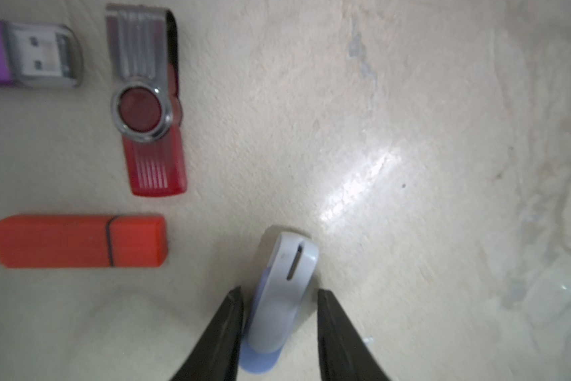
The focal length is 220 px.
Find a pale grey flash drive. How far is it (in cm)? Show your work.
Location: (281, 302)
Edges: (254, 296), (299, 312)
Size in the image = √((299 - 254)² + (312 - 296)²) = 48 px
Physical size ≈ 1.8 cm
Depth = focal length × physical size / size in the image = 220 × 1.8 / 48 = 8.2 cm
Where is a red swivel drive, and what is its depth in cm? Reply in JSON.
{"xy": [148, 118], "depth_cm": 7.0}
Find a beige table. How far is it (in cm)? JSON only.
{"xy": [423, 118], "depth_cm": 8.5}
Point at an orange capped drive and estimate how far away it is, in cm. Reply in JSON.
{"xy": [79, 242], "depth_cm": 7.5}
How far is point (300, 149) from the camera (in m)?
0.082
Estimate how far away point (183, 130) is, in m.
0.077
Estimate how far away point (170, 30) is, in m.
0.070
